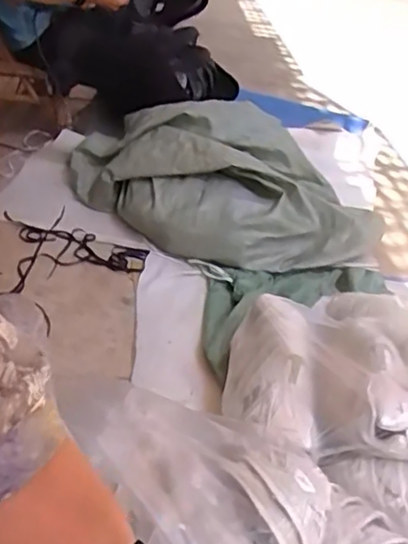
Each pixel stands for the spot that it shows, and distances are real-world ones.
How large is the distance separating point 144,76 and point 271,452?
1.212 metres

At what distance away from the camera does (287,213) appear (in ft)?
4.633

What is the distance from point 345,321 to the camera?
3.370 ft

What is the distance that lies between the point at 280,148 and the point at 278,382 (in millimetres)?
869

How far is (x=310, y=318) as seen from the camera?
1.057 metres

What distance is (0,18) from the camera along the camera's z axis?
174.1 cm

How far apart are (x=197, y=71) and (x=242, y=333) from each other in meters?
1.060

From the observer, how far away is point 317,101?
8.323ft

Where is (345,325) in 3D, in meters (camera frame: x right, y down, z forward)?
(0.246, 0.095, 1.021)

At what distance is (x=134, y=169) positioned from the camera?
1.546 metres

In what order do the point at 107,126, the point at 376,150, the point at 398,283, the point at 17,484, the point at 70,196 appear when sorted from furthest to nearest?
the point at 376,150
the point at 107,126
the point at 70,196
the point at 398,283
the point at 17,484

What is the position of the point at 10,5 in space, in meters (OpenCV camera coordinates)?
(-0.548, -0.746, 1.693)

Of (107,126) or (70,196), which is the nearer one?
(70,196)

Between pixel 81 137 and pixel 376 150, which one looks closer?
pixel 81 137

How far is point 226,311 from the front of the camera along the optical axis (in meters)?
1.316

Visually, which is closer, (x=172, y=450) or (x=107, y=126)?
(x=172, y=450)

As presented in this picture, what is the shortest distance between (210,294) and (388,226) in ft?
2.184

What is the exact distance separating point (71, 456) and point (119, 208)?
127.1 centimetres

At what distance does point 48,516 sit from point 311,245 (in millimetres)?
1271

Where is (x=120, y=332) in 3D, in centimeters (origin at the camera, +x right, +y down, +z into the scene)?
(-17.9, 13.0, 123.2)

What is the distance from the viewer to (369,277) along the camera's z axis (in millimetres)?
1433

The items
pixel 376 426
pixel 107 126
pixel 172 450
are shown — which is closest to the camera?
pixel 172 450

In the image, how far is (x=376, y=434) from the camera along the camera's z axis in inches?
33.71
